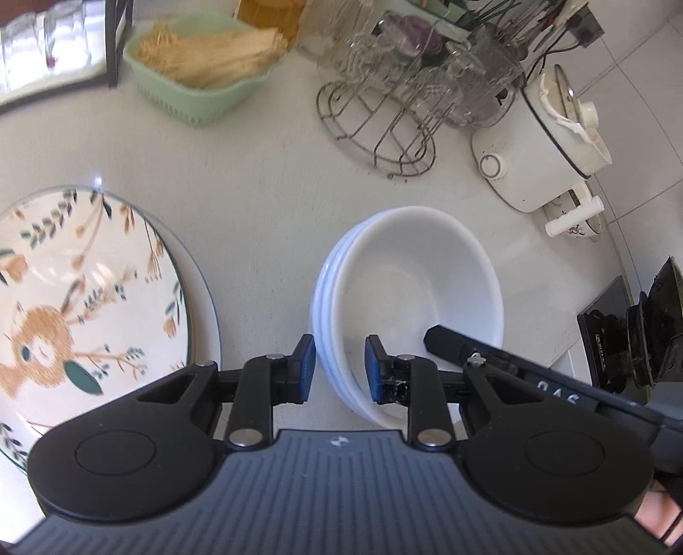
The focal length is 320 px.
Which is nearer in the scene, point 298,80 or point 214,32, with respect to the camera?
point 214,32

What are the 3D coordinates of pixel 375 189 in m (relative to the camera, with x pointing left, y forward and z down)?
(-0.035, 0.326, -0.082)

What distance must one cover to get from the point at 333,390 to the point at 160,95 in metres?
0.29

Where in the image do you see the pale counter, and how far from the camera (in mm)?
(265, 205), 265 mm

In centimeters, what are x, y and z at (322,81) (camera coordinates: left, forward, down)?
(2.4, 36.1, -24.0)

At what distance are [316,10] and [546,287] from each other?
1.673 feet

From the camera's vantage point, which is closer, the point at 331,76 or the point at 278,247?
the point at 278,247

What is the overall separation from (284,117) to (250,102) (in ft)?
0.14

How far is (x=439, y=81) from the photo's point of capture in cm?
33.1

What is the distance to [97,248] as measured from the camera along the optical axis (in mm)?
164

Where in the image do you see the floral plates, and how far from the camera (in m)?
(86, 290), 0.154 m

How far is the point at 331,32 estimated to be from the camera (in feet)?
1.08

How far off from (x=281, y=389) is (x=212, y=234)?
172 mm

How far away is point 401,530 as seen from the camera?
0.04 meters

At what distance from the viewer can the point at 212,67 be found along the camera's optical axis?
0.722ft

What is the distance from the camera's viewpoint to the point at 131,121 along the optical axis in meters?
0.23

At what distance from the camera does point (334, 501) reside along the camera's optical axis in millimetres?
43

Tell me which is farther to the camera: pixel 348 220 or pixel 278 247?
pixel 348 220

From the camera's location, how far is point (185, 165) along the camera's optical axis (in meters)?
0.25
